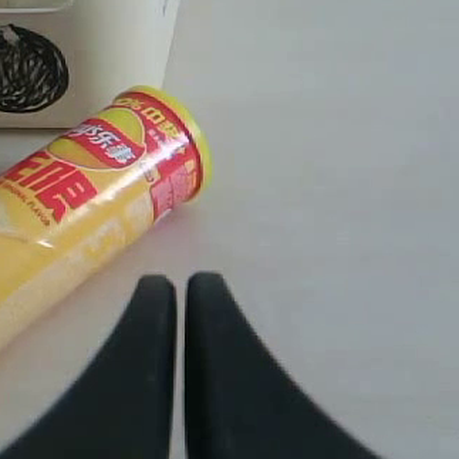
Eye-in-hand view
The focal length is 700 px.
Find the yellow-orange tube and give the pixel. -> (6, 252)
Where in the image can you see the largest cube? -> Not in the image
